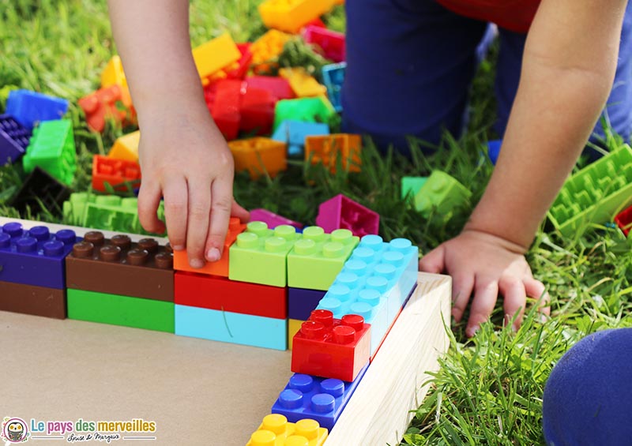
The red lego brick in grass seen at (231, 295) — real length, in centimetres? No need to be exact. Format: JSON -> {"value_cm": 6}
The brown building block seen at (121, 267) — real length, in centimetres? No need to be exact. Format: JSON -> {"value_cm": 6}
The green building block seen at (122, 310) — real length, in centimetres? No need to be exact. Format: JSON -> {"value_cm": 6}
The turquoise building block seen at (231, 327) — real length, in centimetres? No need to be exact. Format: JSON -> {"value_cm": 6}
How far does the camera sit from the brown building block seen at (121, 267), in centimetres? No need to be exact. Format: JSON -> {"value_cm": 72}
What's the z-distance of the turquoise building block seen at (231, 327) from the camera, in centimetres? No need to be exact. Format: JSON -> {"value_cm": 72}
